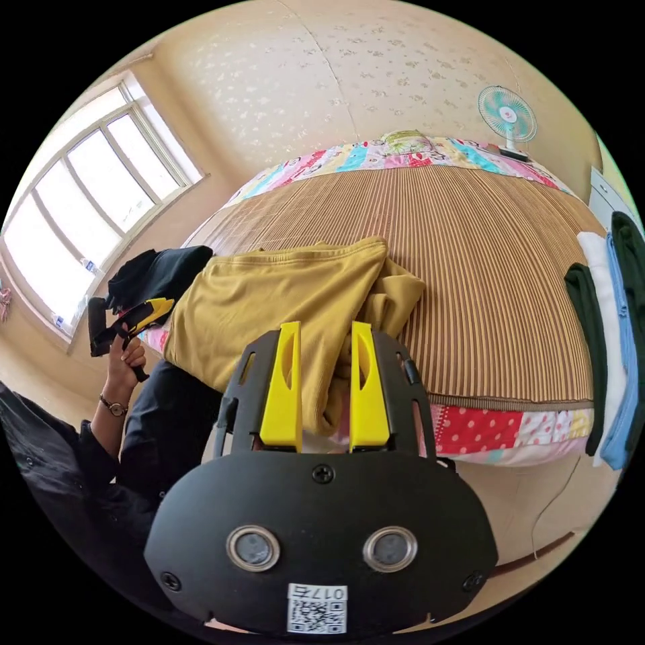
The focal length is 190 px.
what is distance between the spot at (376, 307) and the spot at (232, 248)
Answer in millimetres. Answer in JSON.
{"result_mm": 592}
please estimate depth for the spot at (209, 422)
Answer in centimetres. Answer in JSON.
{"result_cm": 47.4}
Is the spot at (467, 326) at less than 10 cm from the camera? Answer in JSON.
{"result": false}
